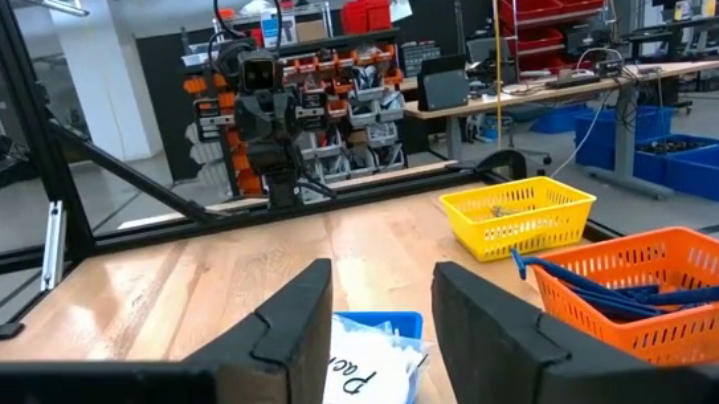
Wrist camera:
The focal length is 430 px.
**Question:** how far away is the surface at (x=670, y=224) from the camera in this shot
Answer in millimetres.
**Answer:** 2352 mm.

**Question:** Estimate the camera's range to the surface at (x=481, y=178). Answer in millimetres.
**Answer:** 796 mm.

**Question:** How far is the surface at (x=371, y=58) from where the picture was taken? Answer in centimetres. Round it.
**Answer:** 227 cm.

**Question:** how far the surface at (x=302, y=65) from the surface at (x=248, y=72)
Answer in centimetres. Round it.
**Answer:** 182 cm.

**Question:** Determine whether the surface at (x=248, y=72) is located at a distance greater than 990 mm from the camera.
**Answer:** No.

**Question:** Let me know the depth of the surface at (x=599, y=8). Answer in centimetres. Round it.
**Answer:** 471 cm.

